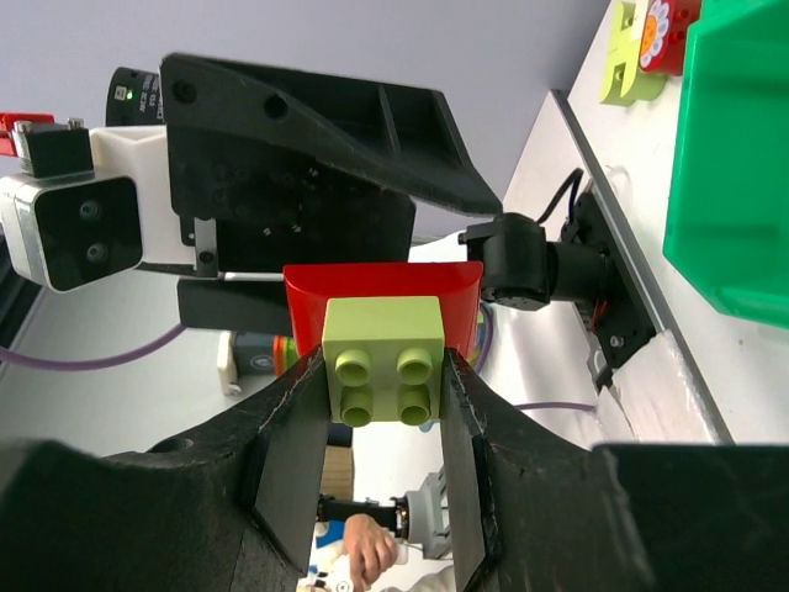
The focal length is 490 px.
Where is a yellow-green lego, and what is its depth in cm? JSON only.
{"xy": [382, 342], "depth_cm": 12.4}
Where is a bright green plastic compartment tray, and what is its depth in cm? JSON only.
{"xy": [727, 227], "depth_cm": 30.6}
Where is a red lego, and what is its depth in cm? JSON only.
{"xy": [658, 43], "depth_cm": 40.4}
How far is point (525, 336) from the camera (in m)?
0.721
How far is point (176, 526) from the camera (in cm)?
5.3
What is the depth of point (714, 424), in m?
0.362
